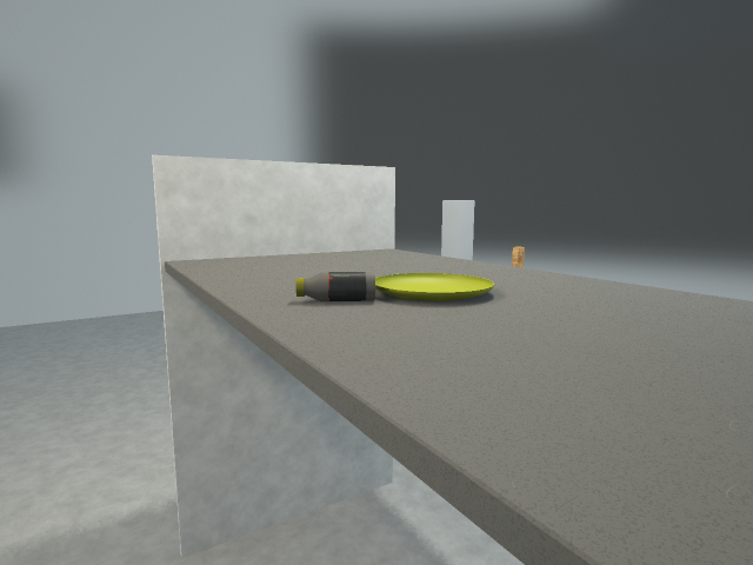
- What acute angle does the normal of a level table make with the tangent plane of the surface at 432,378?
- 90°
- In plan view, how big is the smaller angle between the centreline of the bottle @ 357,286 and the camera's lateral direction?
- 6°
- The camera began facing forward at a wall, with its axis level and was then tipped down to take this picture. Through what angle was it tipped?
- 9°
